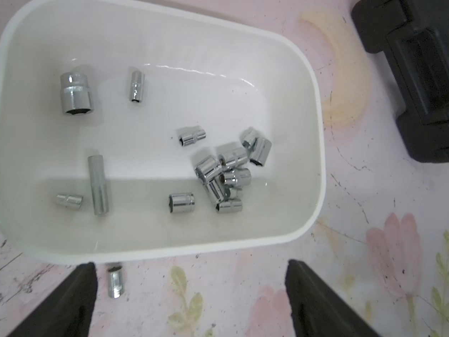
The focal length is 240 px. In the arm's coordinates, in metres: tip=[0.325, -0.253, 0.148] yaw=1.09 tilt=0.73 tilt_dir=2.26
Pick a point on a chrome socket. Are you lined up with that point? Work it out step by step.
Chrome socket: at (75, 93)
Spot straight below the gripper: (158, 242)
Error right in the picture: about -0.062 m
Error up in the picture: about 0.103 m
Picture right, in the arm's axes = (cos(yaw), sin(yaw)) = (cos(1.09), sin(1.09)) = (0.462, 0.887)
Picture up, in the arm's axes = (-sin(yaw), cos(yaw)) = (-0.887, 0.462)
Move = error right * picture right + error up * picture up = -0.062 * (0.462, 0.887) + 0.103 * (-0.887, 0.462) = (-0.120, -0.007) m
New position = tip + move = (0.325, -0.253) + (-0.120, -0.007) = (0.205, -0.260) m
Distance to move = sqrt((-0.120)^2 + (-0.007)^2) = 0.120 m
Lined up (within 0.02 m)? 0.120 >= 0.02, so no
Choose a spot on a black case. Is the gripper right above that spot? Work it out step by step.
Black case: at (422, 18)
Spot straight below the gripper: (158, 242)
Error right in the picture: about 0.313 m
Error up in the picture: about 0.219 m
Picture right, in the arm's axes = (cos(yaw), sin(yaw)) = (cos(1.09), sin(1.09)) = (0.462, 0.887)
Picture up, in the arm's axes = (-sin(yaw), cos(yaw)) = (-0.887, 0.462)
Move = error right * picture right + error up * picture up = 0.313 * (0.462, 0.887) + 0.219 * (-0.887, 0.462) = (-0.050, 0.379) m
New position = tip + move = (0.325, -0.253) + (-0.050, 0.379) = (0.275, 0.126) m
Distance to move = sqrt((-0.050)^2 + 0.379^2) = 0.382 m
Lined up (within 0.02 m)? 0.382 >= 0.02, so no
